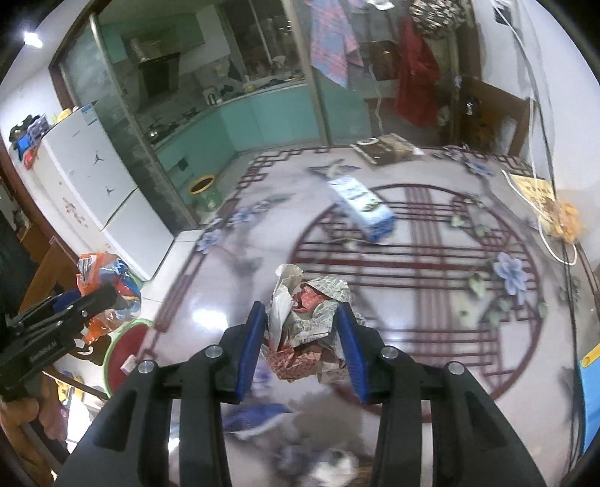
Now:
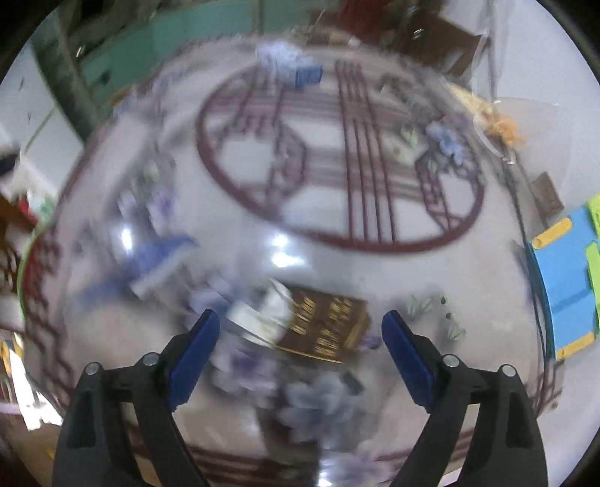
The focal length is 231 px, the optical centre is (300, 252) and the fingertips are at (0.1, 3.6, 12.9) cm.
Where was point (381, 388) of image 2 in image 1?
out of view
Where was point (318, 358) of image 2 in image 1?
out of view
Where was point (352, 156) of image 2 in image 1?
[423, 332]
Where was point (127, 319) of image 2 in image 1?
[234, 455]
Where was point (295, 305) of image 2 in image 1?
[358, 471]
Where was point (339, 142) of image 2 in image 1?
[413, 316]
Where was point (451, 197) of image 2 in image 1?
[507, 349]
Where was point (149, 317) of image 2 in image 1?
[251, 457]
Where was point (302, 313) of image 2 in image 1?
[361, 474]
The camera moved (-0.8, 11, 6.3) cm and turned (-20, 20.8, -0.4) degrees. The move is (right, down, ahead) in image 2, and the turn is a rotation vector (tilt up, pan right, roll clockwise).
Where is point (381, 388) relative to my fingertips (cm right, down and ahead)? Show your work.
Match in image 1: out of view, so can't triangulate
Estimated depth ≈ 15.3 cm
Right of the camera ≈ 6.4 cm
Down from the camera ≈ 10.9 cm
From the fingertips = (right, down, depth) - fingertips = (6.4, 10.9, 15.3) - (0.1, 3.6, 12.9) = (6.3, 7.3, 2.4) cm
Between the fingers? no
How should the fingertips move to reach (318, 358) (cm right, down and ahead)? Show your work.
Match in image 1: out of view, so can't triangulate
Estimated depth ≈ 14.2 cm
Right of the camera ≈ 1.2 cm
Down from the camera ≈ 7.1 cm
From the fingertips = (right, down, depth) - fingertips = (1.2, 7.1, 14.2) - (0.1, 3.6, 12.9) = (1.1, 3.5, 1.3) cm
Between the fingers? no
